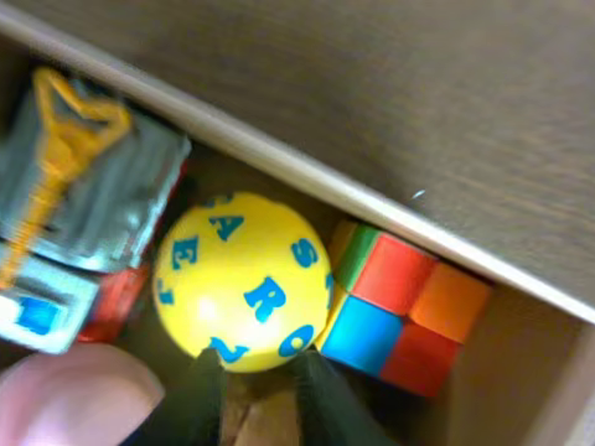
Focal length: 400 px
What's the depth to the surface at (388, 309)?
14.9 centimetres.
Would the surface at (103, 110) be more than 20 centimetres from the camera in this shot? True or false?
False.
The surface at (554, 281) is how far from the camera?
22.0 centimetres.
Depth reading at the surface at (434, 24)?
19.3 centimetres.
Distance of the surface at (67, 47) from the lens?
8.3 centimetres.
